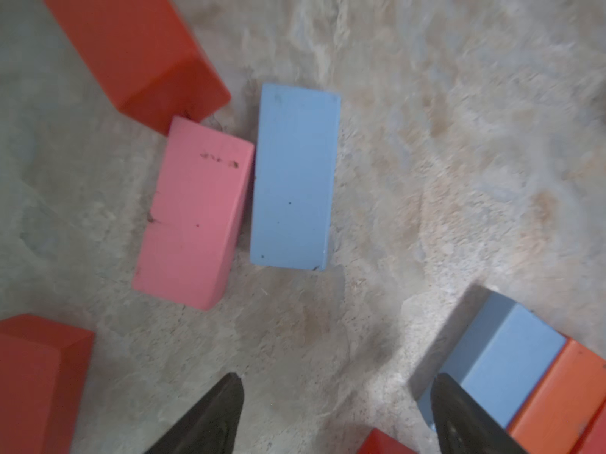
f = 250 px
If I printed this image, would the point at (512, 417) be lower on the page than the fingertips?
Yes
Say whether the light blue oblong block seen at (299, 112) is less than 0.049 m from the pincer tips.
No
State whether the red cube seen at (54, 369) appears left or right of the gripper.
left
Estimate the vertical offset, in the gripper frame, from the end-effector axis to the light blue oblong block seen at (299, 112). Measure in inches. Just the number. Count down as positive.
-3.3
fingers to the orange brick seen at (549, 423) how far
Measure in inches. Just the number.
3.6
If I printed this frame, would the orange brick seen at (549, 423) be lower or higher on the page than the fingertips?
Lower
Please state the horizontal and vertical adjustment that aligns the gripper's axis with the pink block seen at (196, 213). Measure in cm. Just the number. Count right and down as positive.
(-5.0, -5.5)
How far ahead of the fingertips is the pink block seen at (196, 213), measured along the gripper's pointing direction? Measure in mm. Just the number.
21
